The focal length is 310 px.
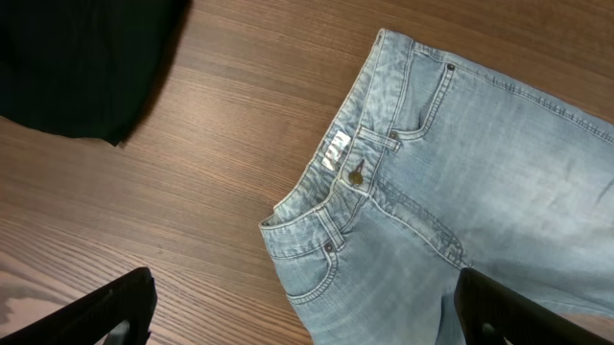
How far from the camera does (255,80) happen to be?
14.98 inches

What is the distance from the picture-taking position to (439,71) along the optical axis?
1.238ft

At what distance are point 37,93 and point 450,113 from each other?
48.8cm

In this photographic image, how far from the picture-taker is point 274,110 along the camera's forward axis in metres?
0.381

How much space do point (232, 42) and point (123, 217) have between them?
0.255 meters

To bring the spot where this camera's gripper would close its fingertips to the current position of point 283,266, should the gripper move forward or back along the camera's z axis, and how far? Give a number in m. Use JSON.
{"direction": "forward", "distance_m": 0.244}

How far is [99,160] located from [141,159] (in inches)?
2.10

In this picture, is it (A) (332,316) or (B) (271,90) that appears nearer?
(A) (332,316)

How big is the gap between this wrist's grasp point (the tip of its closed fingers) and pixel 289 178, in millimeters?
290

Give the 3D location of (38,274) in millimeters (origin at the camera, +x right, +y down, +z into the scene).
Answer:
(-337, 127, 387)

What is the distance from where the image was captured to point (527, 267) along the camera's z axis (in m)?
0.383

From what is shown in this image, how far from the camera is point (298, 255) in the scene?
0.325m

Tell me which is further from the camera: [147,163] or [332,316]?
[147,163]

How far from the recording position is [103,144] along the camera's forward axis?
383mm

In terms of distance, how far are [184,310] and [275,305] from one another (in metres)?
0.114

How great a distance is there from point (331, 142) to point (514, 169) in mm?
229

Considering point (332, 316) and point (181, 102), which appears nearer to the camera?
point (332, 316)

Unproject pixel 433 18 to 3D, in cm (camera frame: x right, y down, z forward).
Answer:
(15.3, -18.9, 37.7)

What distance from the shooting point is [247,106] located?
1.251ft

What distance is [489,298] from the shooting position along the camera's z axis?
7.8cm

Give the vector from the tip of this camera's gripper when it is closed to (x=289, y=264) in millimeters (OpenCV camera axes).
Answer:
(-19, 64, 238)

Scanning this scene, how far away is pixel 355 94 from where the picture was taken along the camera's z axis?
14.95 inches

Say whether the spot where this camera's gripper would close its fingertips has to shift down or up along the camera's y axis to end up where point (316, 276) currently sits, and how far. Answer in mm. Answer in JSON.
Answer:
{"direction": "down", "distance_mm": 81}

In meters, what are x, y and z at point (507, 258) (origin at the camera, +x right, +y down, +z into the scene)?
(0.248, 0.106, 0.383)

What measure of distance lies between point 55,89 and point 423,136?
43.9 centimetres
